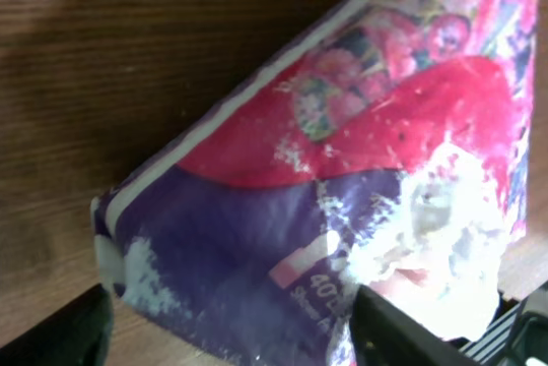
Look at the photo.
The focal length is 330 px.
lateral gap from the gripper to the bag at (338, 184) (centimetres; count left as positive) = -2.9
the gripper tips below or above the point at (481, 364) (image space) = above
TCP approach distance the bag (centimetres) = 0.6
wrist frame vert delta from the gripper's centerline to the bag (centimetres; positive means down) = -3.5
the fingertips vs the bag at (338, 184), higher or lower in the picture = lower
